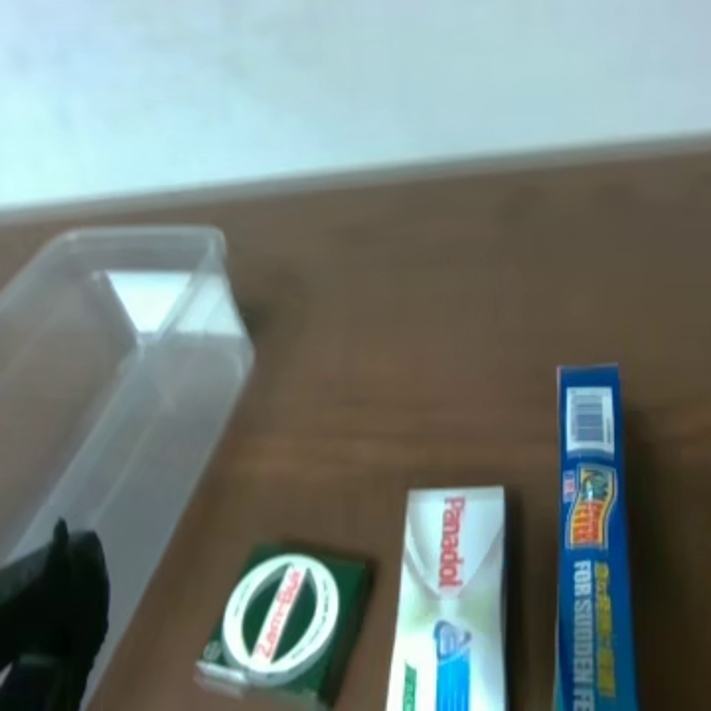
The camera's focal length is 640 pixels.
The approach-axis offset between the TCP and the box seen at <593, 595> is 83 millimetres.
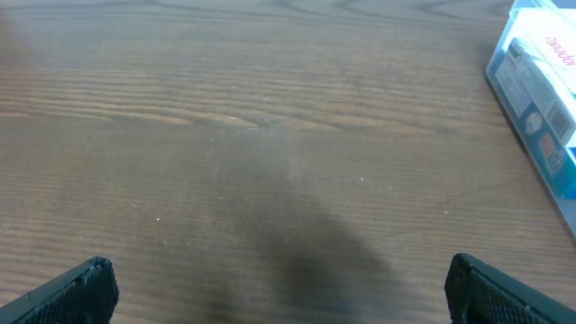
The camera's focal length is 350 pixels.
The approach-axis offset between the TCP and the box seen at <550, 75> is 201 millimetres.
